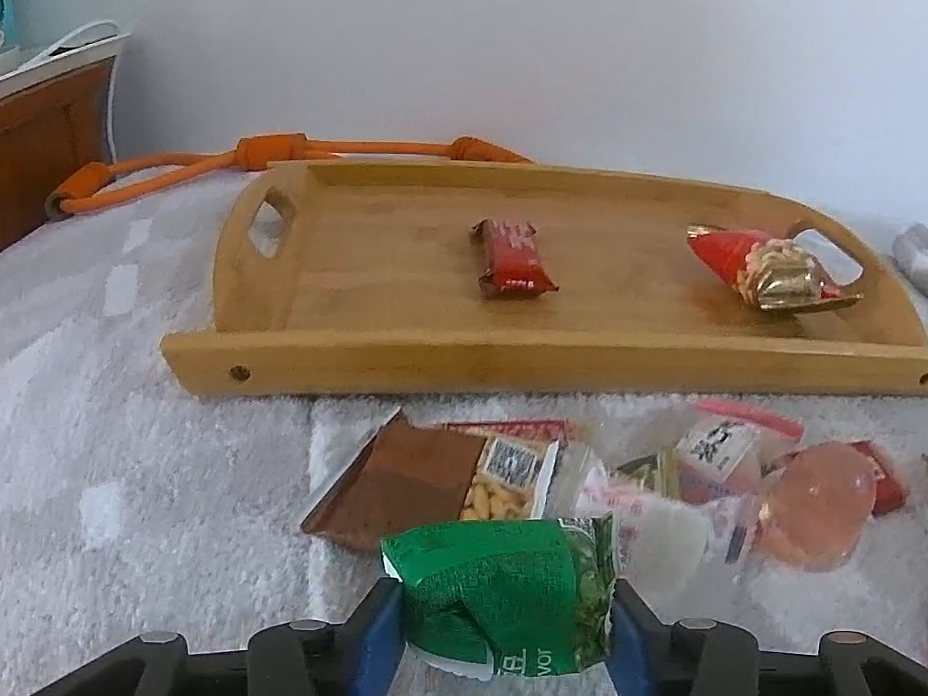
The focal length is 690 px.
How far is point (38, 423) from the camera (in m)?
0.242
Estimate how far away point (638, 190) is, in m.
0.469
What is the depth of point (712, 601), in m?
0.193
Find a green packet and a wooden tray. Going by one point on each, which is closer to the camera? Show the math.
Green packet: at (498, 597), depth ≈ 13.6 cm
Wooden tray: at (365, 299), depth ≈ 30.7 cm
Comparison: 13.6 < 30.7
Answer: green packet
